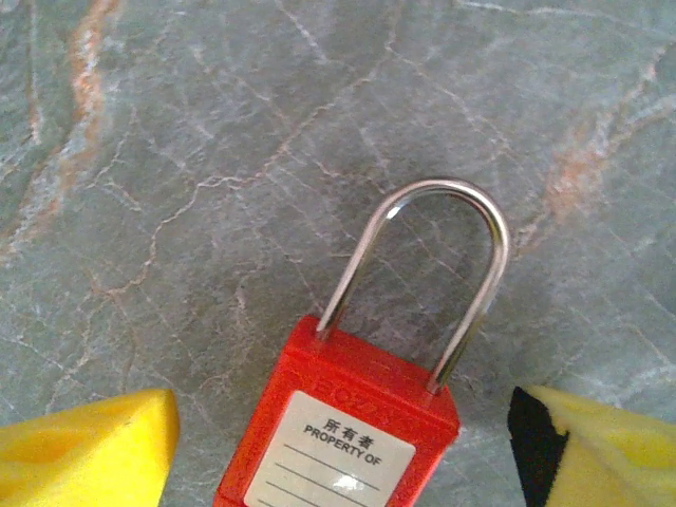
<question>Pick the nearer of point (100, 374) and point (590, 211). Use a full sentence.</question>
<answer>Between point (100, 374) and point (590, 211), the one that comes first in depth is point (590, 211).</answer>
<question>Guess how far point (146, 262) is from the lens. (Unit: centimeters) Tell me briefly.</question>
<answer>The image puts point (146, 262) at a depth of 10.3 cm.</answer>
<question>Which is the far one, point (623, 71) or point (35, 305)? Use a full sentence.</question>
<answer>Given point (623, 71) and point (35, 305), the farther one from the lens is point (35, 305).</answer>
<question>What is the distance between the camera and point (132, 68), in centimeters? Tell me briefly.</question>
<answer>Along the camera's viewing axis, point (132, 68) is 9.5 cm out.</answer>
<question>What is the distance between the camera and point (75, 22), in centimeters? Tell me briefly.</question>
<answer>The camera is separated from point (75, 22) by 9.4 cm.</answer>
<question>Estimate the real-world distance between point (35, 305) and point (590, 211). (Unit: centimeters) Tell me briefly.</question>
<answer>Point (35, 305) and point (590, 211) are 13.8 cm apart.</answer>
<question>How much distance lies between point (100, 374) and point (75, 22), point to point, in centimeters? Tell me briefly.</question>
<answer>The 3D distance between point (100, 374) and point (75, 22) comes to 8.7 cm.</answer>
